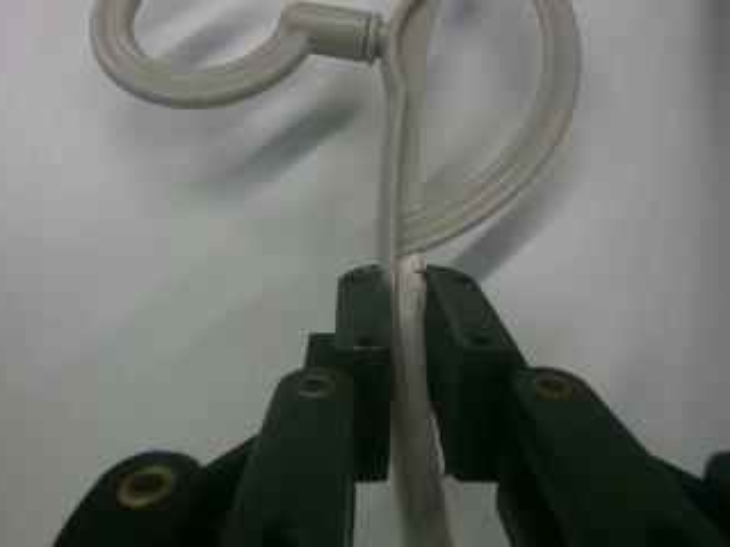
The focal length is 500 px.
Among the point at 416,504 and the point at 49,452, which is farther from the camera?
the point at 49,452

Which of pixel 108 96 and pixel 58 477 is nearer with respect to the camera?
pixel 58 477

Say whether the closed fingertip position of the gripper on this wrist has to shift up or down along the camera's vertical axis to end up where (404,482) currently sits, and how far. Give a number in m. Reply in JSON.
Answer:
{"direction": "down", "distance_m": 0.032}

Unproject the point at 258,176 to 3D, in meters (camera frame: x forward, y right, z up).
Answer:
(0.153, -0.033, 0.030)

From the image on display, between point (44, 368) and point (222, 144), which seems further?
point (222, 144)

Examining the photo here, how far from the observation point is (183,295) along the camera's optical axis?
142mm

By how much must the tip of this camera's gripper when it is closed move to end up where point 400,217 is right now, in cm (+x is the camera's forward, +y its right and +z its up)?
(0.4, -0.1, 2.1)

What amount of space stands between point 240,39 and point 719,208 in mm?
161

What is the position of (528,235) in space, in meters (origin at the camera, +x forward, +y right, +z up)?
(0.144, 0.047, 0.011)

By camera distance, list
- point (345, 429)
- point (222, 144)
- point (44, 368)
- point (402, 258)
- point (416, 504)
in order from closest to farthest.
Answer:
1. point (345, 429)
2. point (416, 504)
3. point (402, 258)
4. point (44, 368)
5. point (222, 144)

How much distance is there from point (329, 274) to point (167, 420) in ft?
0.192

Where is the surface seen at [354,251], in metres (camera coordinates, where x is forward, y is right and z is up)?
(0.144, -0.003, 0.006)

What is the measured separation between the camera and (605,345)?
0.437 feet

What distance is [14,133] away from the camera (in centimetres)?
16.1

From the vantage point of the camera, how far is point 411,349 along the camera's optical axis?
0.101 metres

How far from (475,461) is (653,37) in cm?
15.9

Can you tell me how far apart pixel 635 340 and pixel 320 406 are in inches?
4.04

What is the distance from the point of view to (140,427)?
0.130 m

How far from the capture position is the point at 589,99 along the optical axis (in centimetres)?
15.8

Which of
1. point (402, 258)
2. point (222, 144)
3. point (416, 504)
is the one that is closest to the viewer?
point (416, 504)

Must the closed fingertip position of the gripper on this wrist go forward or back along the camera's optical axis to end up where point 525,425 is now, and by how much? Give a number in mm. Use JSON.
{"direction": "back", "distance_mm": 48}

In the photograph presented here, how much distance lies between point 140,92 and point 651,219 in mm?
145

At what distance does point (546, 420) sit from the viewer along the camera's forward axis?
6.4cm

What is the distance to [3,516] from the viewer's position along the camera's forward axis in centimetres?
12.4

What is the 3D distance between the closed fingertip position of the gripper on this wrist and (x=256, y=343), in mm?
47

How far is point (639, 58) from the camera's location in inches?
6.38
